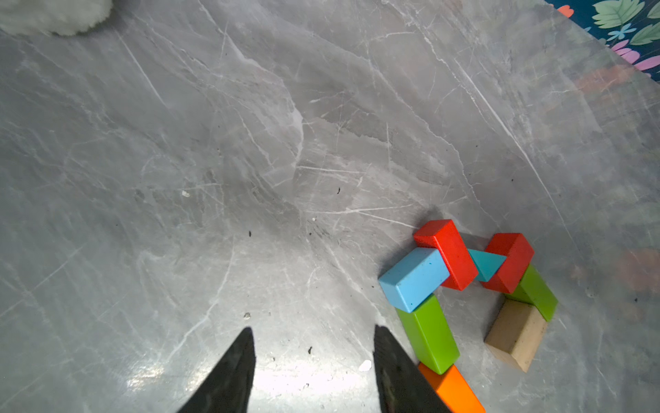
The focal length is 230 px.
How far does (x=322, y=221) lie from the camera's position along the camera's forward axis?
21.5 cm

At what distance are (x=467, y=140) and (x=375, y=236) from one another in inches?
6.85

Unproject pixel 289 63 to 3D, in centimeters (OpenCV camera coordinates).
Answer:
(-3.1, -12.9, 22.1)

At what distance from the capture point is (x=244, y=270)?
7.45 inches

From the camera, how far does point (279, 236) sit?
0.659ft

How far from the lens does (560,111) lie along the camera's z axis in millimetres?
358

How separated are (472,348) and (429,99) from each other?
10.63 inches

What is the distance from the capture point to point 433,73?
27.9 centimetres

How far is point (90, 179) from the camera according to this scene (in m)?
0.16

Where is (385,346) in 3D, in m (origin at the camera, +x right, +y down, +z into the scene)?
(0.022, 0.046, 0.081)

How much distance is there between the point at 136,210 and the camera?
17.0cm

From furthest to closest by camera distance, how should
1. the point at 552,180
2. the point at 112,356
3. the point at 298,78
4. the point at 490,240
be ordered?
the point at 552,180 > the point at 490,240 > the point at 298,78 > the point at 112,356

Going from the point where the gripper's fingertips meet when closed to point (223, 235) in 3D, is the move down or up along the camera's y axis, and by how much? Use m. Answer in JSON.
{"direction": "up", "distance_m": 0.029}

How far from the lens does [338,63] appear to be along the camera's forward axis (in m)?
0.24

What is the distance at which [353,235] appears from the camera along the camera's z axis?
0.732ft

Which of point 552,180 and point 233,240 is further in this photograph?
point 552,180

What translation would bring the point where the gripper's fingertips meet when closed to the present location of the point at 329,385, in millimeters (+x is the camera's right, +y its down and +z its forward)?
(6, 95, 106)

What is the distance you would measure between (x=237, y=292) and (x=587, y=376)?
473mm

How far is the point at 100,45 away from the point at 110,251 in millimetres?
145

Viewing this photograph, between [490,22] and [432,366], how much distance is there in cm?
42.1

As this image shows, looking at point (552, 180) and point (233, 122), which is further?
point (552, 180)

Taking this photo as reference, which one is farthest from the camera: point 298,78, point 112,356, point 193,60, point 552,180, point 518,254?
point 552,180

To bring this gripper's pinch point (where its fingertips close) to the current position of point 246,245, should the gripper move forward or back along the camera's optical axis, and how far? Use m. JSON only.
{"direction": "forward", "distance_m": 0.096}

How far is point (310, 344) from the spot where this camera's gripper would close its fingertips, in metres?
0.12

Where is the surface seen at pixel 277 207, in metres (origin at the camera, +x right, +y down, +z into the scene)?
(-0.039, 0.000, 0.203)

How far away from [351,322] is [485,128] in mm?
283

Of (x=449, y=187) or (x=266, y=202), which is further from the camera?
(x=449, y=187)
